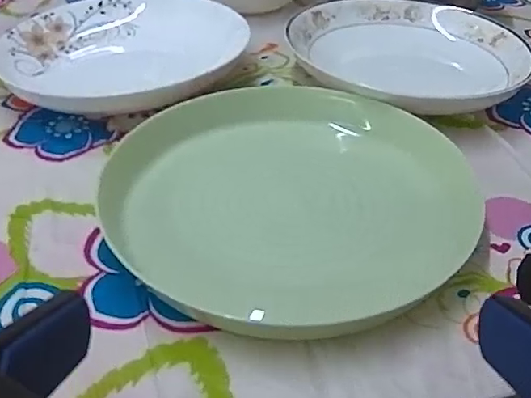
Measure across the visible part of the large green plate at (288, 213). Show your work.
True size ≈ 17.4 cm
Opposite edges: (98, 212), (482, 212)
Size in pixels = 482 - 98 = 384 px
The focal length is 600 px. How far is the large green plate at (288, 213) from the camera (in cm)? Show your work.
Distance from the camera = focal length * true size / size in pixels = 600 * 17.4 / 384 = 27.2 cm
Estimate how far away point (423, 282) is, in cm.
24.6
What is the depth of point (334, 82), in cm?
35.5
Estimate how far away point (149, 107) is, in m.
0.336
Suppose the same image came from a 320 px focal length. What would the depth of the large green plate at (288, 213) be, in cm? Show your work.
Distance from the camera = focal length * true size / size in pixels = 320 * 17.4 / 384 = 14.5 cm
